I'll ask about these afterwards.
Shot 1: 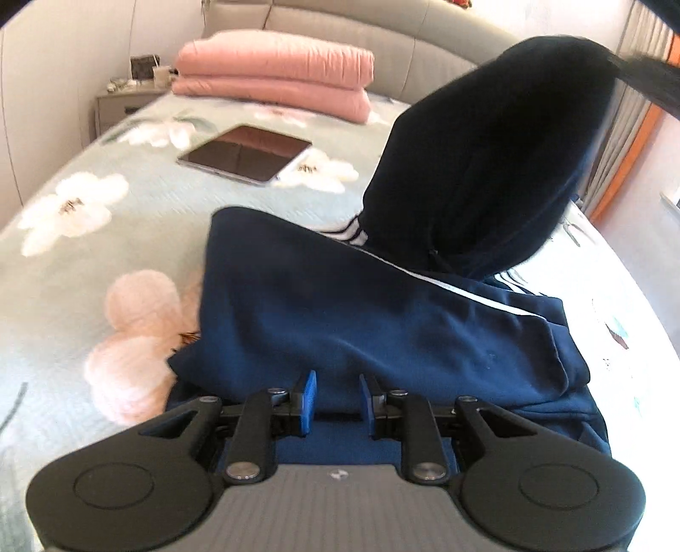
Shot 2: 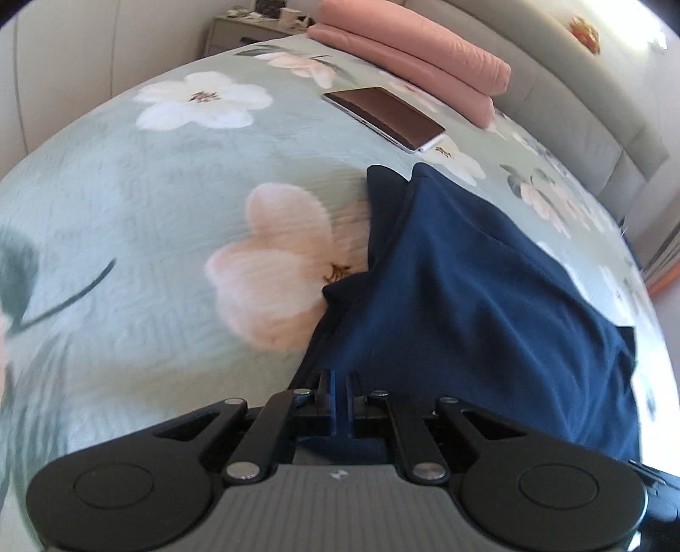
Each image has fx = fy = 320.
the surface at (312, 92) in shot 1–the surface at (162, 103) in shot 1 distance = 41 cm
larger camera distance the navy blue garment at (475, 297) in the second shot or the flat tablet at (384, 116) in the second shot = The flat tablet
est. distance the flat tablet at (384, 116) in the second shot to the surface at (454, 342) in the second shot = 42 cm
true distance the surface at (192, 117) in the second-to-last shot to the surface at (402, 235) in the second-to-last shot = 57 cm
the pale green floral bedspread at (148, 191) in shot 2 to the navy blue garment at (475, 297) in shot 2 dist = 29 cm
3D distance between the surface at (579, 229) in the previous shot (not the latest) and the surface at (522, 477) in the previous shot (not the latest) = 113 cm
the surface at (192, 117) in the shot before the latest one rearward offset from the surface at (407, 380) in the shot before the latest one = 31 cm
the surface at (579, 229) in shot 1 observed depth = 83 cm
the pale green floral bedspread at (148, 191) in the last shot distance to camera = 23 cm
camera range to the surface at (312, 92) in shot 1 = 74 cm
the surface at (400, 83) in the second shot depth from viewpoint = 67 cm
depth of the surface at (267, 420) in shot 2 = 8 cm
